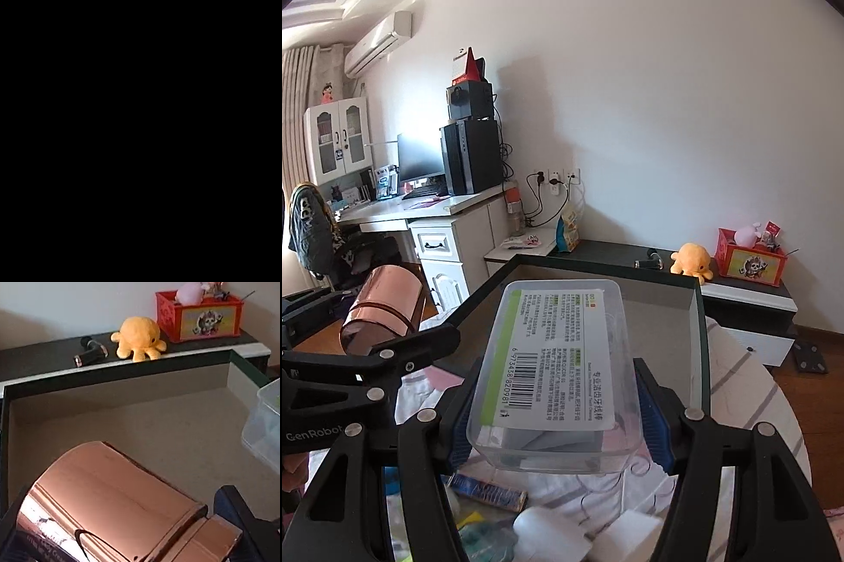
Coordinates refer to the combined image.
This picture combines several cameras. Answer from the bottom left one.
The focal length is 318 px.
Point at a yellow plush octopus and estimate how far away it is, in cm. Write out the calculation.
Location: (139, 337)
Opposite edges: (115, 348), (159, 331)
Apparent size = √((159 − 115)² + (348 − 331)²) = 47 px
True size ≈ 17.3 cm
Distance from the camera = focal length × true size / apparent size = 318 × 17.3 / 47 = 117.1 cm
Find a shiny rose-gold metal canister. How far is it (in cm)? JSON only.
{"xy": [118, 533], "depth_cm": 7.7}
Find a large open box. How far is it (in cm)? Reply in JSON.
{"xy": [113, 425], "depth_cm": 36.6}
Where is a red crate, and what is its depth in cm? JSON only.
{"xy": [201, 316], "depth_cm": 123.2}
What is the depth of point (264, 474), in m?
0.29
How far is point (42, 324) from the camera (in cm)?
128.6
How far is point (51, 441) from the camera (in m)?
0.35
